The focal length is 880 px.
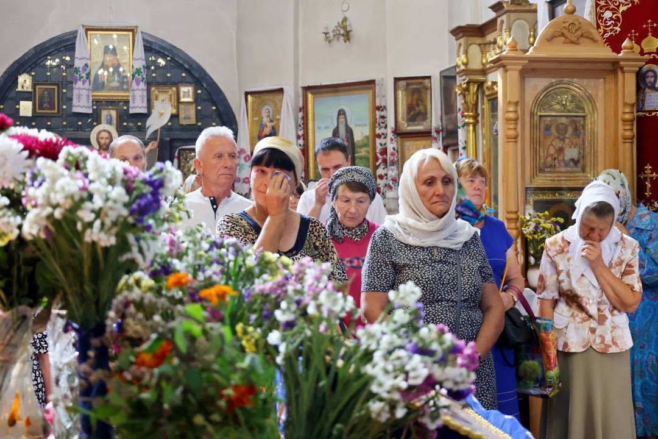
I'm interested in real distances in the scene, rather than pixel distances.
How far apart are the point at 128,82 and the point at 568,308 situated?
11188mm

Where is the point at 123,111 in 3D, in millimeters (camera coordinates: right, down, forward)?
(-3394, -1775, 14562)

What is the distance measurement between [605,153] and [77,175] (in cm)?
546

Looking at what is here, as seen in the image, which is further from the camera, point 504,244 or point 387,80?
point 387,80

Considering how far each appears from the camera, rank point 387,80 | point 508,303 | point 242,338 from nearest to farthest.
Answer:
1. point 242,338
2. point 508,303
3. point 387,80

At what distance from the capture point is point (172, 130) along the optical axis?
14695mm

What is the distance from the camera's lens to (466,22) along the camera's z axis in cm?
1179

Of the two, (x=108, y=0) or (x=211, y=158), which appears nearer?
(x=211, y=158)

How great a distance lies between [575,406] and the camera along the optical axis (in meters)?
4.63

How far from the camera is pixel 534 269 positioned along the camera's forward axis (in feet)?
19.9

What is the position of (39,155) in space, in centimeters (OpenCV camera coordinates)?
(-52, -12, 160)

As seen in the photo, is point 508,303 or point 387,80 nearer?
point 508,303

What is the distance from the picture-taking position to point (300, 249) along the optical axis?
305cm

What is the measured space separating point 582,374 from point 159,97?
442 inches

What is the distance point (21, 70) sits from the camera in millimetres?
14258

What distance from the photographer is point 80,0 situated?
14617 millimetres

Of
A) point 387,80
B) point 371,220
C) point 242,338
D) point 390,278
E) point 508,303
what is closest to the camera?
point 242,338

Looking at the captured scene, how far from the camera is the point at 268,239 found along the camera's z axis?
290cm

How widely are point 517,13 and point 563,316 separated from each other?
466 cm

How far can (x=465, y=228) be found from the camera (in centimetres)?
346

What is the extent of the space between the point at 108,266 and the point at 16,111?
1385cm

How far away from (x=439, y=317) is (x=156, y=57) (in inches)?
484

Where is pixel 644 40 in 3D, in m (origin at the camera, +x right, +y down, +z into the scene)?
(2.25, -1.27, 6.29)
